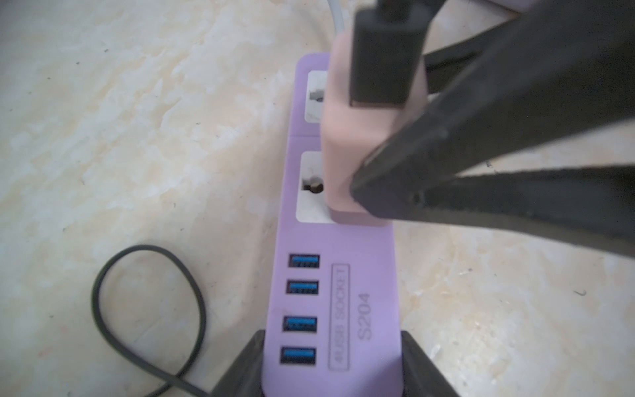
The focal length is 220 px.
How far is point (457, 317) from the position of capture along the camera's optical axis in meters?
0.103

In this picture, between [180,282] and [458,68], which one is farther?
[180,282]

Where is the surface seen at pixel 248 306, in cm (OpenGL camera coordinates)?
(-3.4, -4.7, -10.6)

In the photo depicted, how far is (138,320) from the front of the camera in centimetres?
10.5

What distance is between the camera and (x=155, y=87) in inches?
6.24

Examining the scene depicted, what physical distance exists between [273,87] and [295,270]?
0.126m

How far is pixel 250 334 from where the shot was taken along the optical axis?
0.102m

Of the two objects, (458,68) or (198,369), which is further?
(198,369)

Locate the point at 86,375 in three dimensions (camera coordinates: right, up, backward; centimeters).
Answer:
(-10.3, -7.2, -9.7)

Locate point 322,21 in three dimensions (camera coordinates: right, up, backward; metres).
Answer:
(0.002, 0.138, -0.181)

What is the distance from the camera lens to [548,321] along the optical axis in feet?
0.335

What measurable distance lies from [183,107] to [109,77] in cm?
6.7

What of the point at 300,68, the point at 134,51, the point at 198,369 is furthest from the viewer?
the point at 134,51

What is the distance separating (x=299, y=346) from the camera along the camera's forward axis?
74 mm

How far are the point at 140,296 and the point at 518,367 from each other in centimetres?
17.6

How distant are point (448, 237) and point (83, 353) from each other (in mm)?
182

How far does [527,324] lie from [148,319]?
177mm

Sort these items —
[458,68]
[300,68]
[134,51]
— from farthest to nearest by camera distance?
[134,51], [300,68], [458,68]

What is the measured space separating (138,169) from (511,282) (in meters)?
0.213

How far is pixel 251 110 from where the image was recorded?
14.9 centimetres

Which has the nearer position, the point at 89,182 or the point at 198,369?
the point at 198,369

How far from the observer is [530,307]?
10.4cm

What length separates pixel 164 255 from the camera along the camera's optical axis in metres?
0.114
